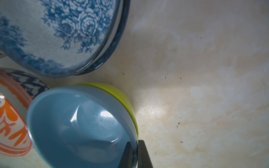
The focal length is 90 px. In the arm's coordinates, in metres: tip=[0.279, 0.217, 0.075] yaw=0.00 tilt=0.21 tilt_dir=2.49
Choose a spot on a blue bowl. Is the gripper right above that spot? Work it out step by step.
Blue bowl: at (75, 123)
Going straight down, the gripper lands at: (140, 107)
Gap right in the picture ≈ -0.082 m
Gap up in the picture ≈ -0.006 m
Picture right, in the arm's axes = (cos(yaw), sin(yaw)) = (cos(0.00), sin(0.00)) = (1.000, 0.000)
Picture up, in the arm's axes = (-sin(yaw), cos(yaw)) = (0.000, 1.000)
Move = gap right × picture right + gap up × picture up = -0.082 × (1.000, 0.000) + (-0.006) × (0.000, 1.000) = (-0.082, -0.006) m
Goal = tip + move = (0.279, 0.217) + (-0.082, -0.006) = (0.197, 0.211) m
Distance to move = √((-0.082)² + (-0.006)²) = 0.082 m
Lined up (within 0.02 m)? 0.082 ≥ 0.02, so no
